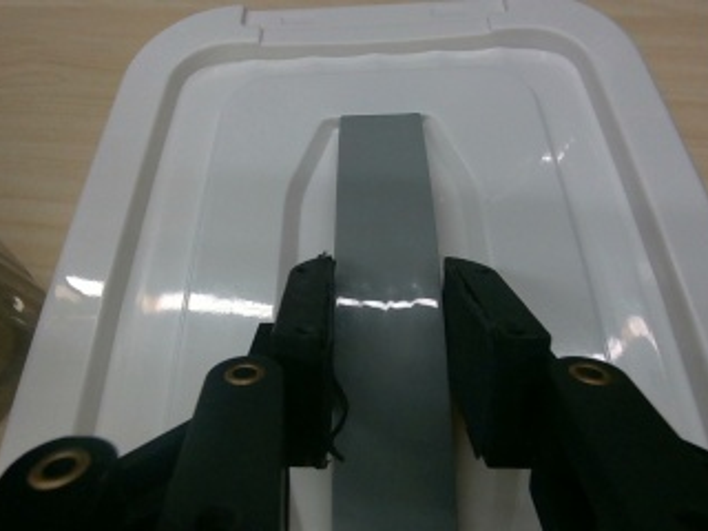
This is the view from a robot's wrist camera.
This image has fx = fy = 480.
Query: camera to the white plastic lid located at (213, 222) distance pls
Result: 163 mm
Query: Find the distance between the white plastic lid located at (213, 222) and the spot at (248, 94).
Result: 58 mm
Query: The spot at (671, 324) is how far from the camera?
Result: 120 mm
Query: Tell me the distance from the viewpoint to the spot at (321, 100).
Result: 182 mm
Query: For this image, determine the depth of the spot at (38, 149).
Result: 207 mm
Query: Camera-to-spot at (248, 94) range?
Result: 187 mm
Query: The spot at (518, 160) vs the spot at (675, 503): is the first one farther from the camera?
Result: yep
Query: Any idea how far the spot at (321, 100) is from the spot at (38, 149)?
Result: 129 mm
